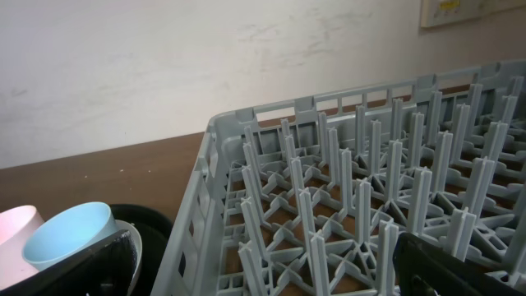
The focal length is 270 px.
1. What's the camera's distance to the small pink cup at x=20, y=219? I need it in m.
approximately 0.300 metres
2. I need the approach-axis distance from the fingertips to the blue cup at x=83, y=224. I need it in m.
approximately 0.152 metres
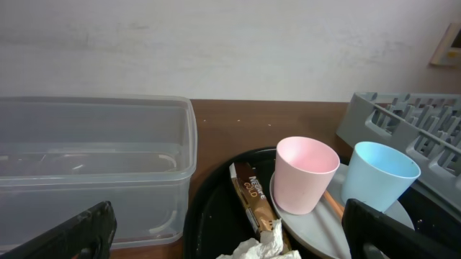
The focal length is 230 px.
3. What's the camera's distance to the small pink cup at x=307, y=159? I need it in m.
approximately 0.324 metres
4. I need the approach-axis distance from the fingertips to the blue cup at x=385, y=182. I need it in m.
approximately 0.153 metres
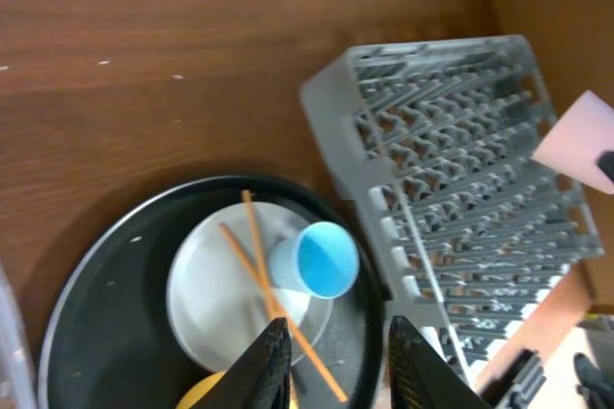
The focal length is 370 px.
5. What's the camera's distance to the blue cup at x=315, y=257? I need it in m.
approximately 0.410 metres
